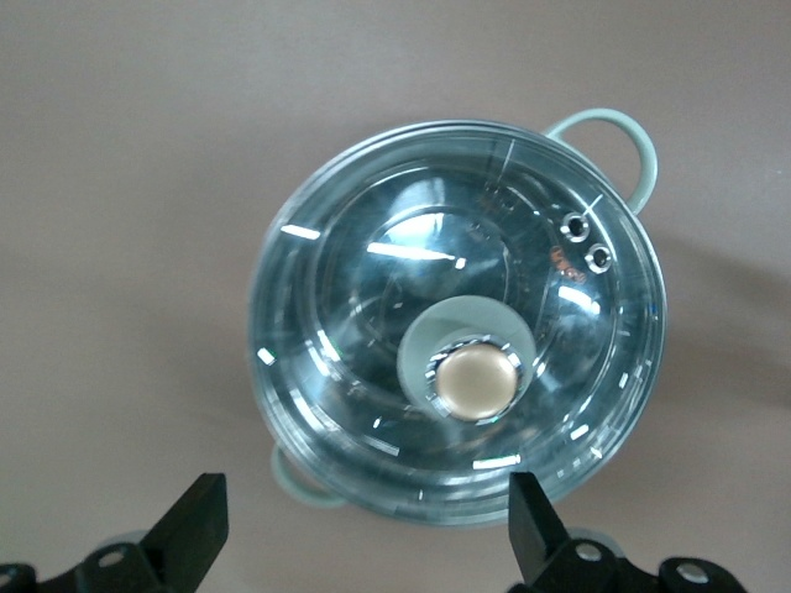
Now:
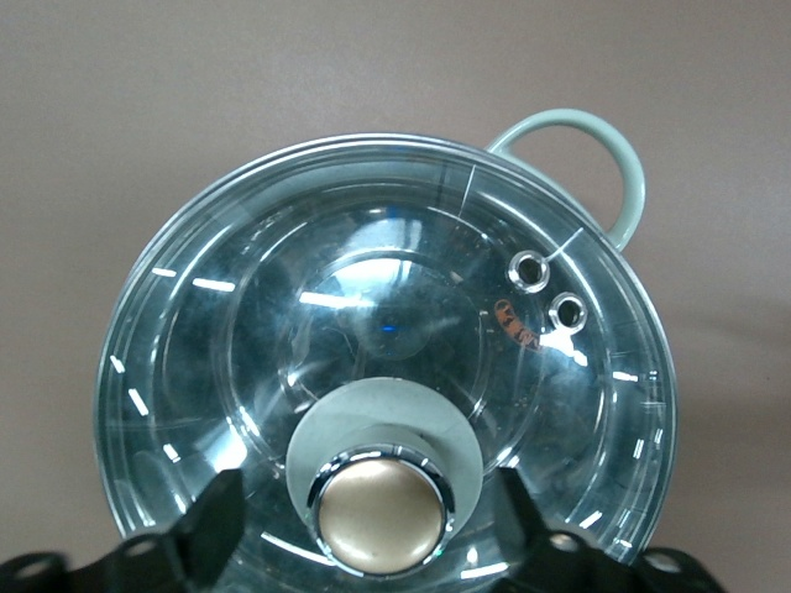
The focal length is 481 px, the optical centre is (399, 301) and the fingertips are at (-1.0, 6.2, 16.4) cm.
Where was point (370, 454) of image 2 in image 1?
[469, 341]
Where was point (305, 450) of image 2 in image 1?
[417, 344]
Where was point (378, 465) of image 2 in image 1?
[475, 349]
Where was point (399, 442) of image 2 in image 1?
[489, 333]
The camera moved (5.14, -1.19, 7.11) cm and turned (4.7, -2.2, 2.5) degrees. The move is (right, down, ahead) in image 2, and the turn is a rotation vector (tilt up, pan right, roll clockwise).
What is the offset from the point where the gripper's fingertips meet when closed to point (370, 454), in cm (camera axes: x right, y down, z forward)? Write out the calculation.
In image 1: (469, 341)
Lens distortion: small
With the camera's turn undone = (469, 341) rotated by (-4.7, 2.2, -2.5) degrees = (491, 378)
Disparity in x = 491 - 370 = 121 px
Pixels from centre = 491 - 399 = 92 px
Depth = (focal length * move right - pixels from centre * move ahead) / disparity = (481 * 5.14 - 92 * 7.11) / 121 = (2472.34 - 654.12) / 121 = 1818.22 / 121 = 15.0 cm
Right of the camera = (x - centre x) * depth / focal length = (370 - 399) * 15.0 / 481 = -0.9 cm
Down from the camera = (y - centre y) * depth / focal length = (454 - 301) * 15.0 / 481 = 4.8 cm
Offset = (right, down, depth) - fingertips = (-0.9, 4.8, 15.0) - (-1.0, 6.2, 16.4) = (0.1, -1.4, -1.4) cm
Is that point where the fingertips would close? maybe
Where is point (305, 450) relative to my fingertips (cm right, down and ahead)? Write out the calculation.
In image 1: (417, 344)
Lens distortion: small
With the camera's turn undone = (417, 344) rotated by (-4.7, 2.2, -2.5) degrees = (439, 383)
Disparity in x = 439 - 305 = 134 px
Pixels from centre = 439 - 399 = 40 px
Depth = (focal length * move right - pixels from centre * move ahead) / disparity = (481 * 5.14 - 40 * 7.11) / 134 = (2472.34 - 284.4) / 134 = 2187.94 / 134 = 16.3 cm
Right of the camera = (x - centre x) * depth / focal length = (305 - 399) * 16.3 / 481 = -3.2 cm
Down from the camera = (y - centre y) * depth / focal length = (450 - 301) * 16.3 / 481 = 5.0 cm
Offset = (right, down, depth) - fingertips = (-3.2, 5.0, 16.3) - (-1.0, 6.2, 16.4) = (-2.2, -1.2, -0.1) cm
Is that point where the fingertips would close? maybe
